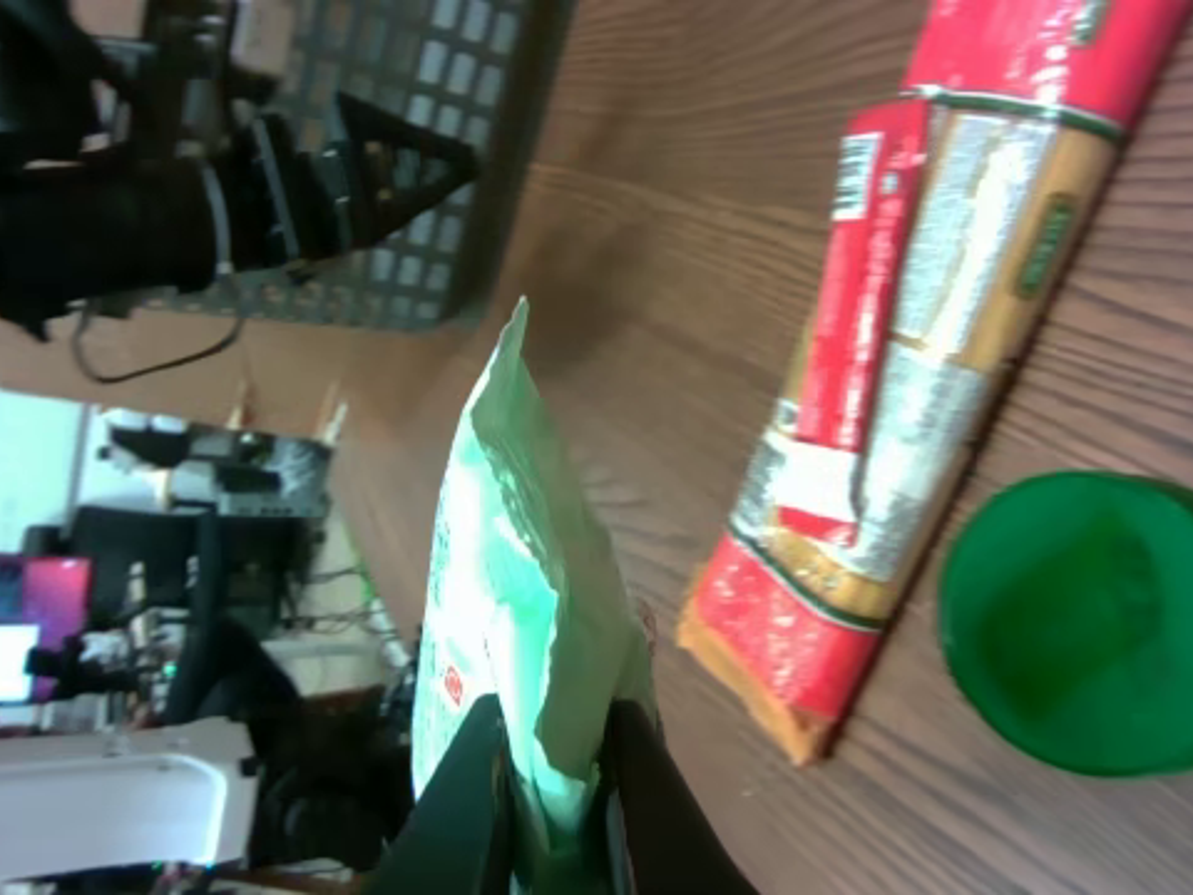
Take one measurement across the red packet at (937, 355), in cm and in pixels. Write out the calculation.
Real size ≈ 7.1 cm
Opposite edges: (817, 297), (1005, 388)
Apparent size = √((1005 - 817)² + (388 - 297)²) = 209 px
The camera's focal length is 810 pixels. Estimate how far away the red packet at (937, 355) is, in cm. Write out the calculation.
Distance from the camera = focal length × real size / apparent size = 810 × 7.1 / 209 = 27.5 cm
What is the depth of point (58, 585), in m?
2.42
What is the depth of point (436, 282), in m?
0.61
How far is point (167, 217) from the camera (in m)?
0.35
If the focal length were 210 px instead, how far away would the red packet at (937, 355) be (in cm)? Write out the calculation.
Distance from the camera = focal length × real size / apparent size = 210 × 7.1 / 209 = 7.1 cm
